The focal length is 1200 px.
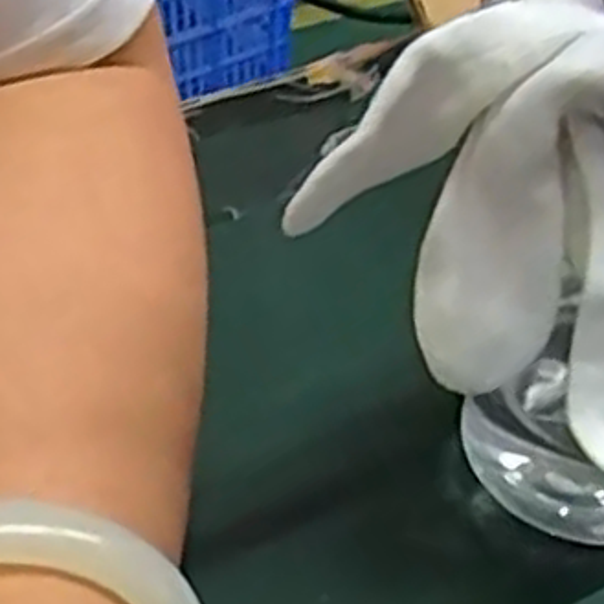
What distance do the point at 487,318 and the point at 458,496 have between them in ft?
0.278

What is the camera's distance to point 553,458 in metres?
0.280

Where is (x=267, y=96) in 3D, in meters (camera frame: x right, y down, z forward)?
(-0.012, -0.069, 0.415)

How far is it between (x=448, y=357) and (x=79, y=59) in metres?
0.117

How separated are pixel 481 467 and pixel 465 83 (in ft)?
0.369

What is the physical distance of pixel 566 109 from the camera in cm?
19.6

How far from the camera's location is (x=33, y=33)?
271 millimetres

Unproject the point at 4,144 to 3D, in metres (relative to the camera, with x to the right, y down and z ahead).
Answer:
(-0.061, -0.032, 0.253)

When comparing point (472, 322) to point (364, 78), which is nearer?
point (472, 322)

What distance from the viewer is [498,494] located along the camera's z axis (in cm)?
28.4

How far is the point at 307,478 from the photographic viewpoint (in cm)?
32.1

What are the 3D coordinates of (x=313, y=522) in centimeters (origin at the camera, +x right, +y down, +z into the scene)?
(0.3, 5.6, 30.0)

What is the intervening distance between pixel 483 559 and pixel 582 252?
10.2cm

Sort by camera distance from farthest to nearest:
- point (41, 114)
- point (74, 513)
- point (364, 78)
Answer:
point (364, 78), point (41, 114), point (74, 513)

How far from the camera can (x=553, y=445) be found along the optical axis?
0.911 ft

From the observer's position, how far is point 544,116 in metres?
0.197

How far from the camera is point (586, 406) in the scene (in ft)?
0.692

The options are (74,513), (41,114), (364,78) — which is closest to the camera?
(74,513)

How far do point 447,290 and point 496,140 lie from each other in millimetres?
32

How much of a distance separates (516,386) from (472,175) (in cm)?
8.1

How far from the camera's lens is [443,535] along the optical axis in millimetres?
288
